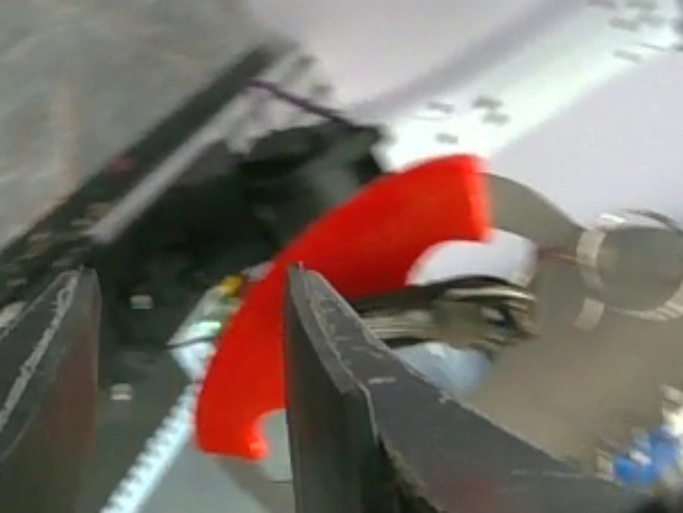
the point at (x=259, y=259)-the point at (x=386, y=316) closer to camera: point at (x=386, y=316)
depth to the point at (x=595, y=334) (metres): 0.213
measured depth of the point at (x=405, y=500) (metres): 0.074
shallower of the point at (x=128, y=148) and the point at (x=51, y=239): point at (x=51, y=239)
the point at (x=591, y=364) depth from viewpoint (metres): 0.212
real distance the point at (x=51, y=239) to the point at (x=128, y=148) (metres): 0.104
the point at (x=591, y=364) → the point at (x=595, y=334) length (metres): 0.006
